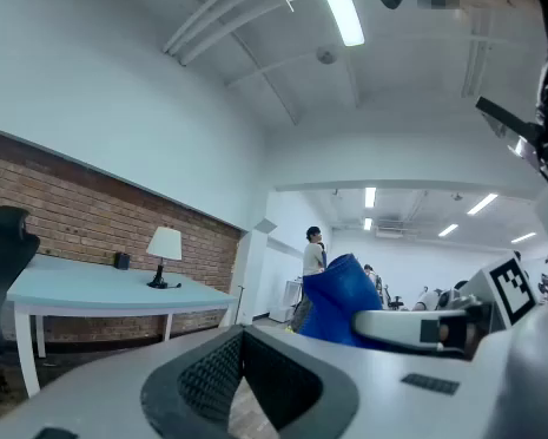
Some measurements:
Could you figure out which of point (352, 209) and the cloth at (337, 299) is farther away? Return JSON. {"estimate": "point (352, 209)"}
What distance separates point (271, 90) from the camera (m)? Return JSON. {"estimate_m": 2.14}
So how far away from us is point (258, 76) in this picture (m)? Return JSON. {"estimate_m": 1.93}
What depth would a depth sensor at the camera report for the lamp at (164, 251) (m)? Return JSON. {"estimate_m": 0.86}
Point (127, 184) or point (216, 123): which one is farther away from the camera? Return JSON. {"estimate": "point (216, 123)"}
What's the camera depth reading for point (185, 156) (m)? Return JSON. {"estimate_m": 1.52}
Would you say point (150, 104) lies more than 2 metres from where the camera is? Return JSON. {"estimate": false}
